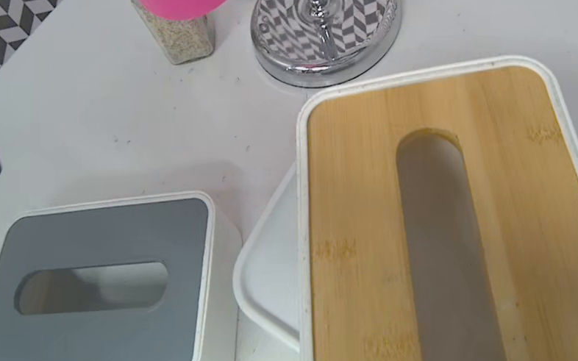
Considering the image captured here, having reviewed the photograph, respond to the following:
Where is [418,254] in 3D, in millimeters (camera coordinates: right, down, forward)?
(54, 28, 219)

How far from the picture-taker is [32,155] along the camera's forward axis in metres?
0.491

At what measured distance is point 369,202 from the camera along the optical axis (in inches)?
9.08

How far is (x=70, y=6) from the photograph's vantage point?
0.580 m

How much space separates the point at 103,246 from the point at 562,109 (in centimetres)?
29.7

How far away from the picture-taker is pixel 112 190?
1.452 ft

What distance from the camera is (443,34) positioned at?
450mm

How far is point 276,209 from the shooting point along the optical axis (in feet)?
1.024

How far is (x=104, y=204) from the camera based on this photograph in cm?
37.5

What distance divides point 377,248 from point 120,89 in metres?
0.371

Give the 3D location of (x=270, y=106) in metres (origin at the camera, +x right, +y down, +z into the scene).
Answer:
(-0.017, -0.064, 0.447)

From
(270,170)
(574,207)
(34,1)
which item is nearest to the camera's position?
(574,207)

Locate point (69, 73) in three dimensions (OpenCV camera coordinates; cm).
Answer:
(-24.7, -11.4, 53.4)

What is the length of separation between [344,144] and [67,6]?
0.489 meters

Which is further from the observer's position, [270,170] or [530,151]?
[270,170]

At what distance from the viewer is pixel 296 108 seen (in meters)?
0.441

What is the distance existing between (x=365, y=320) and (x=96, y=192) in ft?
1.036

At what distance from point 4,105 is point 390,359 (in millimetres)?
511

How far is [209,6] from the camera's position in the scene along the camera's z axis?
319mm

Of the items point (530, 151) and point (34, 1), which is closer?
point (530, 151)

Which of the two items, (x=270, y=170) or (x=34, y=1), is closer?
(x=270, y=170)

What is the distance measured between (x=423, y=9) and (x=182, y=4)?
0.855 ft

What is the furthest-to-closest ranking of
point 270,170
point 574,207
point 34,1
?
point 34,1 > point 270,170 > point 574,207
